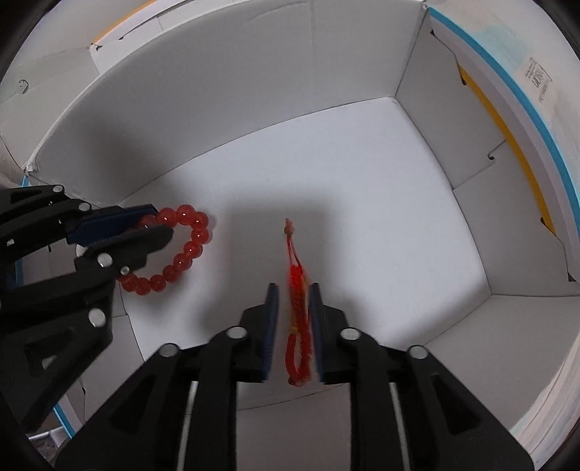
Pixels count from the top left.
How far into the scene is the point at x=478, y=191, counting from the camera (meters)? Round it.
0.13 m
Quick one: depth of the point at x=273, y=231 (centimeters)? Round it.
16 cm
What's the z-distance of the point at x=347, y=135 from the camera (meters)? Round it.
0.18 m
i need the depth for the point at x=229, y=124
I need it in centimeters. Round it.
16 cm
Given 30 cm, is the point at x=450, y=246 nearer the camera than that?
Yes
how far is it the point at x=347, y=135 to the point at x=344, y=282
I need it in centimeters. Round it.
12 cm
